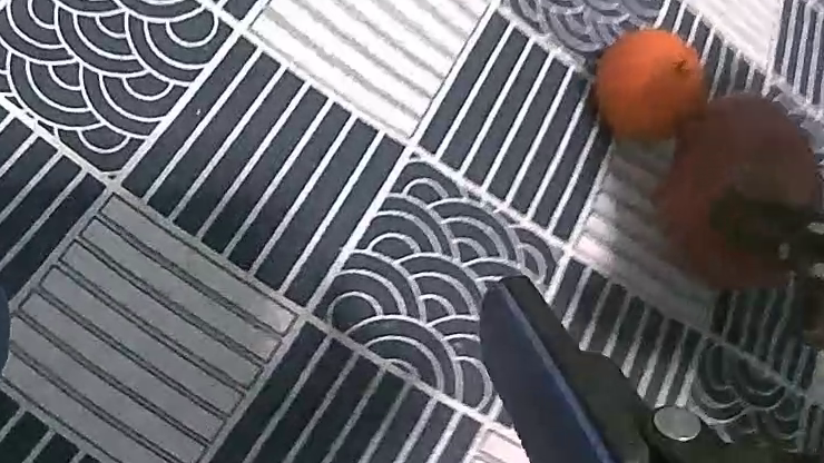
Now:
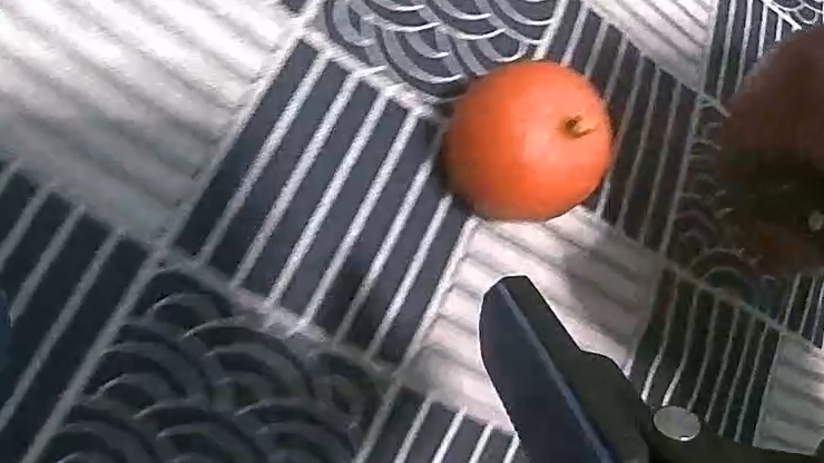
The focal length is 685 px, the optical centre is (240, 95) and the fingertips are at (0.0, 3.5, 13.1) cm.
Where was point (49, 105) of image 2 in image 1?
[333, 42]
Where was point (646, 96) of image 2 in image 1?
[729, 70]
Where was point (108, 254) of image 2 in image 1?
[376, 147]
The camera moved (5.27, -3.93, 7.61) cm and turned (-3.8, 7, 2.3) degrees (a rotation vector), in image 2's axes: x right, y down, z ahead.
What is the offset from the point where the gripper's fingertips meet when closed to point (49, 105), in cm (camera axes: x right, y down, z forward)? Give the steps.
In image 1: (333, 42)
Lens distortion: small
Corrected for the turn = (333, 42) rotated by (3.8, -7, -2.3) degrees = (246, -5)
Shift in x = 246 - 49 = 197 px
Pixels from centre = 246 - 240 = 6 px
Depth = (focal length * move right - pixels from centre * move ahead) / shift = (685 * 5.27 - 6 * 7.61) / 197 = (3609.95 - 45.66) / 197 = 3564.29 / 197 = 18.1 cm
Right of the camera: about -5.2 cm
Down from the camera: about 0.3 cm
Offset = (right, down, depth) - fingertips = (-5.2, 0.3, 18.1) - (0.0, 3.5, 13.1) = (-5.2, -3.2, 5.0) cm
Between the fingers? no
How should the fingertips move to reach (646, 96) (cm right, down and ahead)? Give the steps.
In image 1: (729, 70)
Lens distortion: too large to triangulate
Estimated depth: about 22.0 cm
Right of the camera: about 14.9 cm
Down from the camera: about 0.0 cm
Offset = (right, down, depth) - fingertips = (14.9, 0.0, 22.0) - (0.0, 3.5, 13.1) = (14.9, -3.5, 8.9) cm
Between the fingers? no
